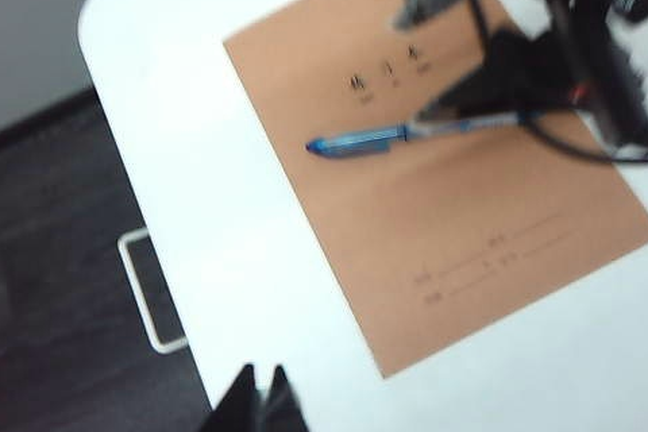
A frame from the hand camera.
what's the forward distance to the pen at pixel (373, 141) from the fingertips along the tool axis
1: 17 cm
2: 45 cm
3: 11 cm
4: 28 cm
4
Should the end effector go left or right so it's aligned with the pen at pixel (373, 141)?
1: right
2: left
1
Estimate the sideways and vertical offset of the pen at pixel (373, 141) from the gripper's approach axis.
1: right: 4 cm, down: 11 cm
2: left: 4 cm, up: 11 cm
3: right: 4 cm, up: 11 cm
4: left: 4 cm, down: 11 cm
1
